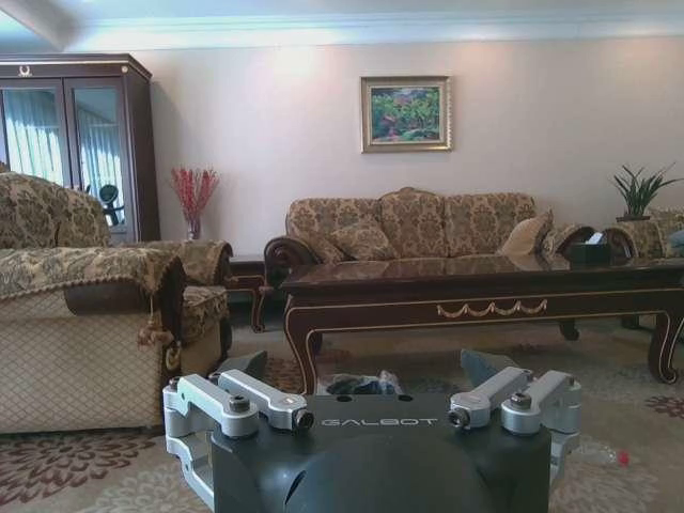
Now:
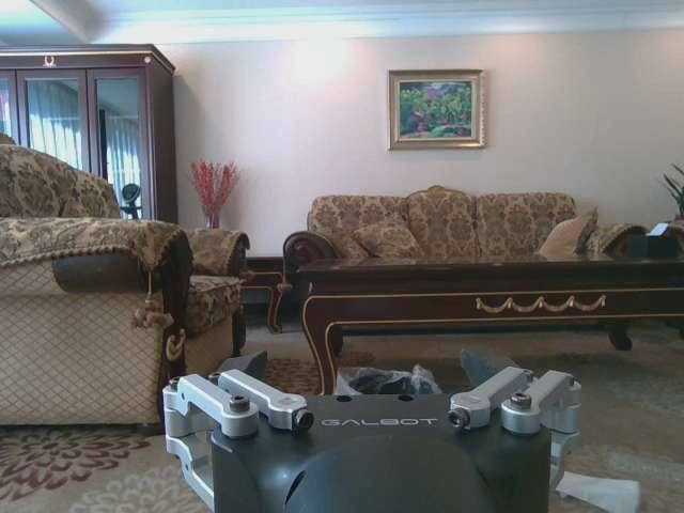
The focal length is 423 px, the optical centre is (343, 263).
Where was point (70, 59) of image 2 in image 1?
[45, 68]
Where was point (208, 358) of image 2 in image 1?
[201, 363]
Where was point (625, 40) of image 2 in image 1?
[580, 48]
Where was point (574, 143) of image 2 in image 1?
[534, 145]
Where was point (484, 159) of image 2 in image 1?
[452, 161]
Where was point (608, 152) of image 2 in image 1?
[565, 153]
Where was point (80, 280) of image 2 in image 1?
[89, 305]
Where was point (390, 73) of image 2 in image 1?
[362, 79]
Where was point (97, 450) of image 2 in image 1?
[109, 451]
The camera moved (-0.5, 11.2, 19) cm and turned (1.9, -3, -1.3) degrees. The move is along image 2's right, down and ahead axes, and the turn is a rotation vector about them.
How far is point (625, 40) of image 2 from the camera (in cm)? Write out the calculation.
In image 1: (580, 48)
Lens distortion: small
Without the rotation = (580, 48) rotated by (-1.9, 3, 1.3) degrees = (611, 65)
Disparity in y = 65 - 40 = 25 px
Pixels from centre = 65 - 263 = -198 px
Depth = (focal length * move down - pixels from centre * move ahead) / disparity = (423 * 11.2 - (-198) * 19) / 25 = (4737.6 - (-3762)) / 25 = 8499.6 / 25 = 340.0 cm
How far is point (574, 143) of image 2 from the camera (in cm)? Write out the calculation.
In image 1: (534, 145)
Lens distortion: small
Without the rotation = (534, 145) rotated by (-1.9, 3, 1.3) degrees = (562, 162)
Disparity in y = 162 - 143 = 19 px
Pixels from centre = 162 - 263 = -101 px
Depth = (focal length * move down - pixels from centre * move ahead) / disparity = (423 * 11.2 - (-101) * 19) / 19 = (4737.6 - (-1919)) / 19 = 6656.6 / 19 = 350.3 cm
